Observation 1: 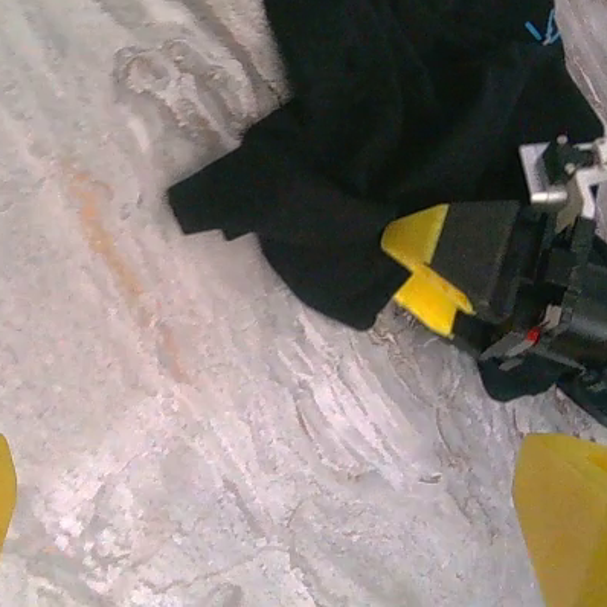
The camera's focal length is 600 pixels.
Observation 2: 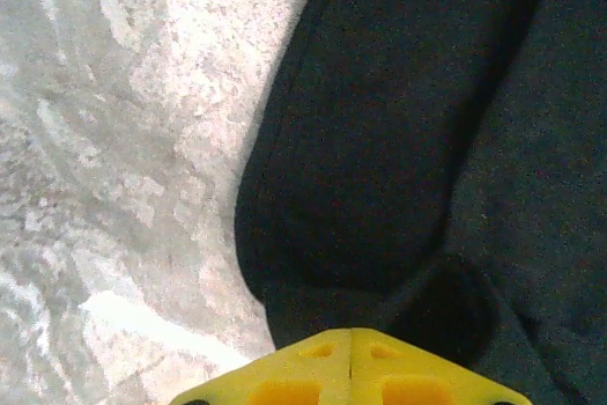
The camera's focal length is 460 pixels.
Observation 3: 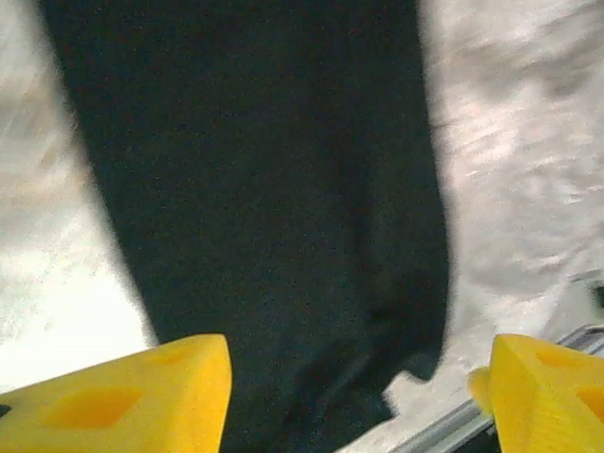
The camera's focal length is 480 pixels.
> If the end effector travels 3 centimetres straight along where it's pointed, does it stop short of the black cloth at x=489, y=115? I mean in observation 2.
Yes.
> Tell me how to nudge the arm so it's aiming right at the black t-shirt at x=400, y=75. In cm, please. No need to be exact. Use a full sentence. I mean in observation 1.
To line the gripper up with the black t-shirt at x=400, y=75, it should move 8 centimetres right and 1 centimetre up.
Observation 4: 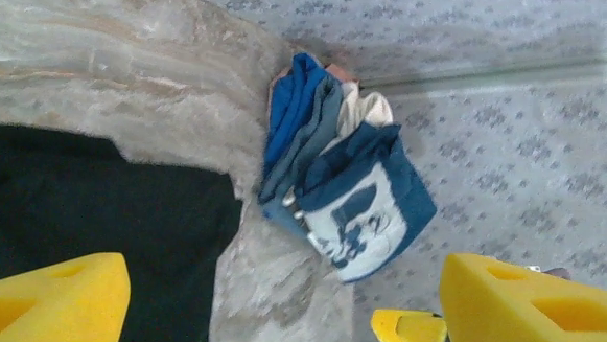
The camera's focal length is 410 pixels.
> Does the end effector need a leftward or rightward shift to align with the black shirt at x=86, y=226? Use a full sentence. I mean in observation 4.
To line up with the black shirt at x=86, y=226, the gripper must shift left.
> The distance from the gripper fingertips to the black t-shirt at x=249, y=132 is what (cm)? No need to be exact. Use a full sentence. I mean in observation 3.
The Euclidean distance from the gripper fingertips to the black t-shirt at x=249, y=132 is 18 centimetres.
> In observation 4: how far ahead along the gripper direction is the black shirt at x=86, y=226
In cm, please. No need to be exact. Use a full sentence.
Projected onto the approach axis, the distance from the fingertips to the black shirt at x=86, y=226 comes to 18 centimetres.
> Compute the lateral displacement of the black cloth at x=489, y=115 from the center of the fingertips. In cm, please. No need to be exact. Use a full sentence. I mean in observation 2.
The sideways correction needed to align the end effector with the black cloth at x=489, y=115 is 4 centimetres right.
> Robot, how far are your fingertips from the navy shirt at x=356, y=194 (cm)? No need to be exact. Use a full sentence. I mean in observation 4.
Measured from the fingertips, the navy shirt at x=356, y=194 is 45 centimetres away.
